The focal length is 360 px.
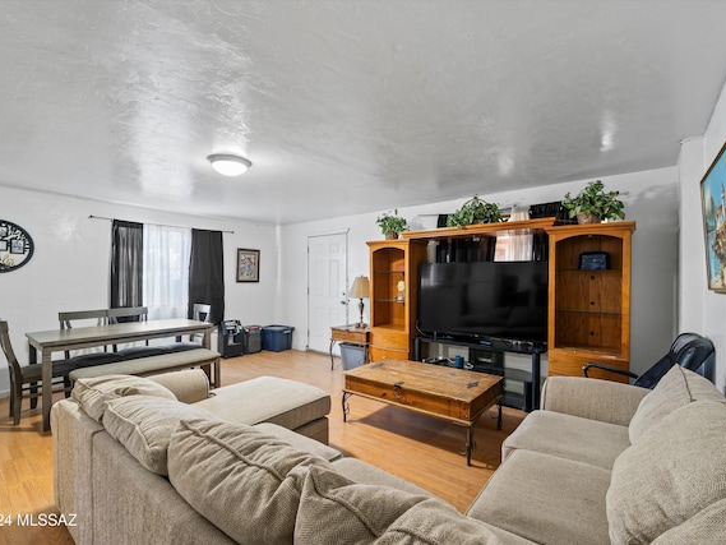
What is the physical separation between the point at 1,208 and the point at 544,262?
5679 millimetres

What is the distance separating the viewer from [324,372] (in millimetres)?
5019

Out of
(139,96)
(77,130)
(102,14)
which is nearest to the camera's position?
(102,14)

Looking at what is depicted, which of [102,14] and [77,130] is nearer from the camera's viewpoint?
[102,14]

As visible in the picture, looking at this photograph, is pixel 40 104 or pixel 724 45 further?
pixel 40 104

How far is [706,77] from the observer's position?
1709 millimetres

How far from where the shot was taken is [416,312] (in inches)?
177

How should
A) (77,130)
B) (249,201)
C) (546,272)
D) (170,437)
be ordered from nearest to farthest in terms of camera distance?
(170,437), (77,130), (546,272), (249,201)

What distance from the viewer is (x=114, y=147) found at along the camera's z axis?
2.75 metres

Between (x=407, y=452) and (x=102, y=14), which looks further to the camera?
(x=407, y=452)

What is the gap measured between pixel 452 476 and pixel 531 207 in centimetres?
273

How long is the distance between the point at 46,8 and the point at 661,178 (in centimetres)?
424

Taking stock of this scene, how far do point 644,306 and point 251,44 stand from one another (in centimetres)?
376

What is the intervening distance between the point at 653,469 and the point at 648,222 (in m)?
3.01

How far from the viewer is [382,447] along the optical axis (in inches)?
109

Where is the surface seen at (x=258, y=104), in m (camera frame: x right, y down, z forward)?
(-0.58, -0.93, 2.02)

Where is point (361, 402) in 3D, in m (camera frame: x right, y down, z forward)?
(-0.01, 1.34, 3.72)

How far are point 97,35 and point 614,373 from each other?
3.94 metres

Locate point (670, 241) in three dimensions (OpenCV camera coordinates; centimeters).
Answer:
(275, -27, 315)

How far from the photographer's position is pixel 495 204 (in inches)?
151

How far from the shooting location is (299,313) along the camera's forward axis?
21.3 feet

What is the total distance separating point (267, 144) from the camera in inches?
104

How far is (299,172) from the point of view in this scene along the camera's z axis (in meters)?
3.38
